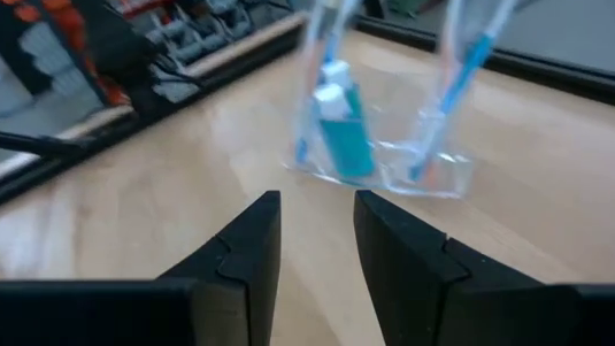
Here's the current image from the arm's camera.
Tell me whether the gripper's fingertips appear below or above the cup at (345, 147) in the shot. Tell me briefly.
In the shot, the gripper's fingertips are below the cup at (345, 147).
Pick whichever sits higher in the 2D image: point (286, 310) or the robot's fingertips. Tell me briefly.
The robot's fingertips are higher in the 2D image.
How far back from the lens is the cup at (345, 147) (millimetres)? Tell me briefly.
Maybe 328mm.
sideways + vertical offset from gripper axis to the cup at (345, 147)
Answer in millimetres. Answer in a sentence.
You'd move 45mm to the right and 65mm down.
